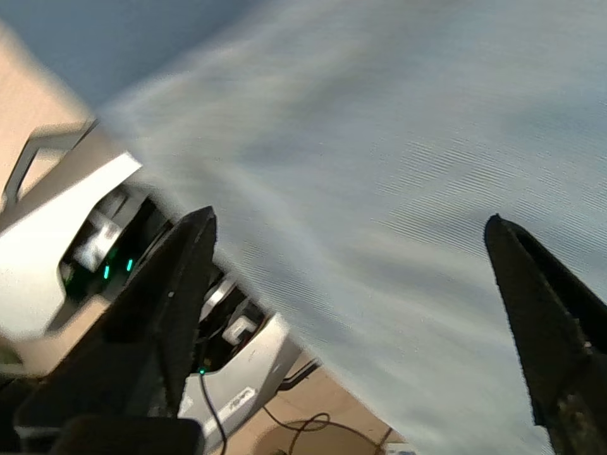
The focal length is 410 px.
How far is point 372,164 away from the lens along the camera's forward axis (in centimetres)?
19.1

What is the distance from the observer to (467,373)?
0.243 m

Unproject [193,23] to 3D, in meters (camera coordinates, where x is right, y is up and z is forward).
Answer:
(-0.044, 0.082, 0.164)

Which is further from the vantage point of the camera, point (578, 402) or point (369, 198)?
point (369, 198)

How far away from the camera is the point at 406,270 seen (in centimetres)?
21.7

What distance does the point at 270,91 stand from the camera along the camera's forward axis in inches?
6.97

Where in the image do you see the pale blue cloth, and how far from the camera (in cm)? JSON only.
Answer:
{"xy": [415, 158], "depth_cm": 18.6}

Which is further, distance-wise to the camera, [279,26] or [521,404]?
[521,404]

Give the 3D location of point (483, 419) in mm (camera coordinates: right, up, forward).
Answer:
(117, -125, 259)

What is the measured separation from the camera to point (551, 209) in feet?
0.605

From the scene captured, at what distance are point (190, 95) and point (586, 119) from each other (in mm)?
170

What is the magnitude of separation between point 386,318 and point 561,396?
0.520 feet

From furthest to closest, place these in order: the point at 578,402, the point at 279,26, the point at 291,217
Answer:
1. the point at 291,217
2. the point at 279,26
3. the point at 578,402

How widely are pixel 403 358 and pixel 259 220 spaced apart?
0.125 metres

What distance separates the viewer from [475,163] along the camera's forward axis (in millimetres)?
182

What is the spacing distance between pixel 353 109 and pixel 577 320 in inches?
4.95

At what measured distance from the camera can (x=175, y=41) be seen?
17.0 centimetres

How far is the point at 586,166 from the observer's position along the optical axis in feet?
0.566
